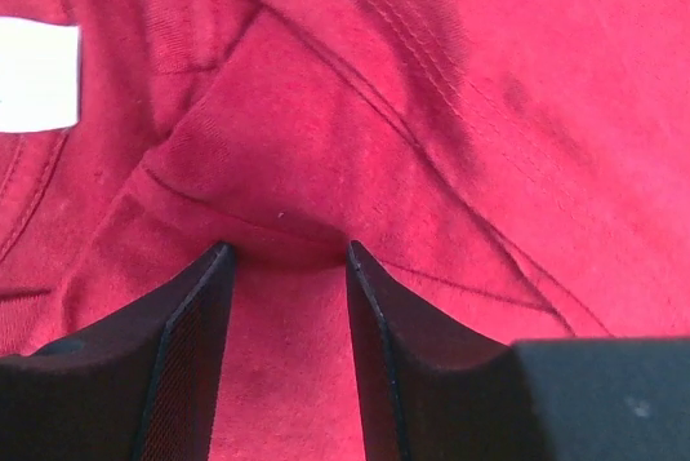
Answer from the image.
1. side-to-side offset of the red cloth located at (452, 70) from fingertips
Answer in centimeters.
Around 4.7 cm to the right.
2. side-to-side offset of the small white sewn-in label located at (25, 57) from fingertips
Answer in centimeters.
Around 6.7 cm to the left.
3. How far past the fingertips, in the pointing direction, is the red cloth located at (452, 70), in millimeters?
The red cloth located at (452, 70) is 36 mm ahead.
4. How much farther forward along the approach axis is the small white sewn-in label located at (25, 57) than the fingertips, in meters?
Roughly 0.029 m ahead of the tips.
